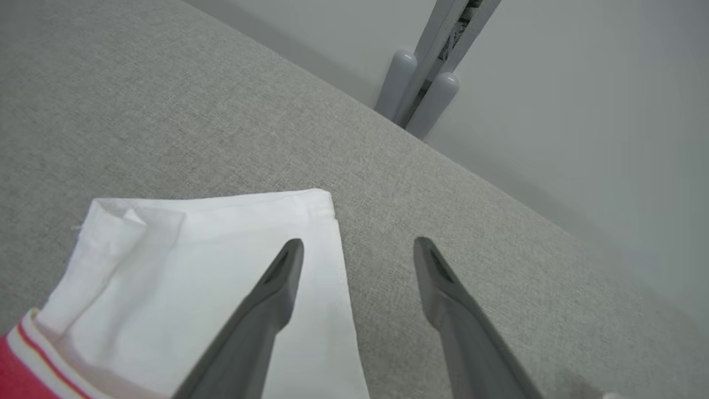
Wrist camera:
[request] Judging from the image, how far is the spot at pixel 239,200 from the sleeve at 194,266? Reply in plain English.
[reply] About 4.4 cm.
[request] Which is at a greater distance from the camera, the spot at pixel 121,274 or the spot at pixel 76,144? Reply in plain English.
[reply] The spot at pixel 76,144, I'd say.
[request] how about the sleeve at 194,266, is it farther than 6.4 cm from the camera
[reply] Yes.
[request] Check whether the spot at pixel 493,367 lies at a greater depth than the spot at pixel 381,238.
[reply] No.
